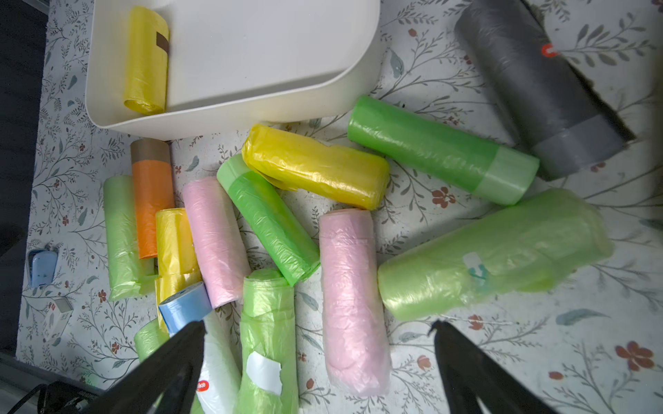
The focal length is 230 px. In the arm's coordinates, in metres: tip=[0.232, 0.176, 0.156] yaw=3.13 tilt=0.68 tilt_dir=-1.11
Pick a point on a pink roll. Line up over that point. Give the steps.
Pink roll: at (353, 297)
Where the gripper would land: (366, 285)
Gap right in the picture ≈ -0.010 m
Gap up in the picture ≈ -0.010 m
Picture right, in the arm's axes = (cos(yaw), sin(yaw)) = (cos(3.13), sin(3.13)) = (-1.000, 0.012)
Picture up, in the arm's axes = (-sin(yaw), cos(yaw)) = (-0.012, -1.000)
Move = gap right × picture right + gap up × picture up = -0.010 × (-1.000, 0.012) + (-0.010) × (-0.012, -1.000) = (0.010, 0.010) m
Goal = tip + move = (0.232, 0.176) + (0.010, 0.010) = (0.242, 0.186) m
Distance to move = √(0.010² + 0.010²) = 0.014 m
Lined up before the move (within 0.02 m)? 0.014 < 0.02, so yes
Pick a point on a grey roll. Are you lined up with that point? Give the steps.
Grey roll: at (537, 90)
Where the gripper would land: (366, 285)
Gap right in the picture ≈ 0.129 m
Gap up in the picture ≈ 0.140 m
Picture right, in the arm's axes = (cos(yaw), sin(yaw)) = (cos(3.13), sin(3.13)) = (-1.000, 0.012)
Picture up, in the arm's axes = (-sin(yaw), cos(yaw)) = (-0.012, -1.000)
Move = gap right × picture right + gap up × picture up = 0.129 × (-1.000, 0.012) + 0.140 × (-0.012, -1.000) = (-0.131, -0.138) m
Goal = tip + move = (0.232, 0.176) + (-0.131, -0.138) = (0.101, 0.038) m
Distance to move = √((-0.131)² + (-0.138)²) = 0.190 m
Lined up (within 0.02 m)? 0.190 ≥ 0.02, so no
